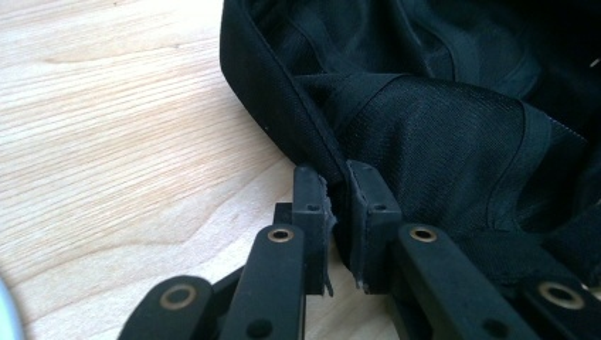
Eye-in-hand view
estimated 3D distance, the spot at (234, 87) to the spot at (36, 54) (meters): 0.11
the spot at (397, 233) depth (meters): 0.07
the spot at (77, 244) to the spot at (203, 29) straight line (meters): 0.12
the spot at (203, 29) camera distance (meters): 0.17
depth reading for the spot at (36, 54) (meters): 0.14
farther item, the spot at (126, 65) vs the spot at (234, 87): spot at (126, 65)
